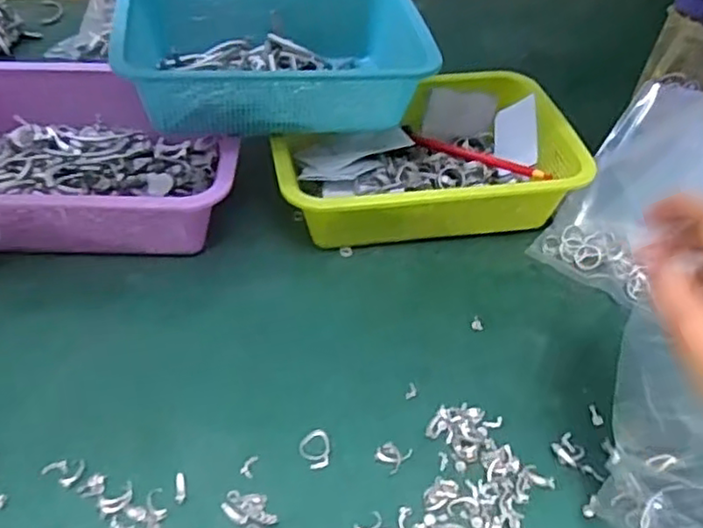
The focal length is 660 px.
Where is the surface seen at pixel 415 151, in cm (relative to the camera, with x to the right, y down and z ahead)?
(6.2, -10.9, 66.3)

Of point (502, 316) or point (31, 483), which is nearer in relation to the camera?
point (31, 483)

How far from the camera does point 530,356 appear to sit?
509mm

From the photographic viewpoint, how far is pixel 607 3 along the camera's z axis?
1024 millimetres

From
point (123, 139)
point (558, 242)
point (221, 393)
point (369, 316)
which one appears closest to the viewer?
point (221, 393)

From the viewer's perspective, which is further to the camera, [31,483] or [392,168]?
[392,168]

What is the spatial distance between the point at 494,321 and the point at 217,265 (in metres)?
0.237

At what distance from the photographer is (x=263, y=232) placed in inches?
23.51

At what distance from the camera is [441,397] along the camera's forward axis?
0.474 meters

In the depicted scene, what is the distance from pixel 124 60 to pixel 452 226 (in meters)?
0.304

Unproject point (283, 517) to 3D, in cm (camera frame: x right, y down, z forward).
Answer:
(-4.2, 15.7, 40.1)

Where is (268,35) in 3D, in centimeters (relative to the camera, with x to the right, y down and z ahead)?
(-7.9, -21.5, 64.1)

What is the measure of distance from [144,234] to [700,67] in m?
0.589

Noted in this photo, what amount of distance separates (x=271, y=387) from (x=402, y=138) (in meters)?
0.295

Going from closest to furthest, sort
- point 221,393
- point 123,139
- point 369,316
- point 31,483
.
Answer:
point 31,483 → point 221,393 → point 369,316 → point 123,139

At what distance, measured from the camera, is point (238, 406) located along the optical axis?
0.464 m

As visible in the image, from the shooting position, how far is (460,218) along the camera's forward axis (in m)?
0.601

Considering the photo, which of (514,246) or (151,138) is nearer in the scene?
(514,246)

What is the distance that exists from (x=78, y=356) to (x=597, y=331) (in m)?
0.400

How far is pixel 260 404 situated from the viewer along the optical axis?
465mm

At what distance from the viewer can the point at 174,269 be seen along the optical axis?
56.7 centimetres

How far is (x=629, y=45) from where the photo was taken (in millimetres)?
962

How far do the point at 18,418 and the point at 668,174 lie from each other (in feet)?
1.813
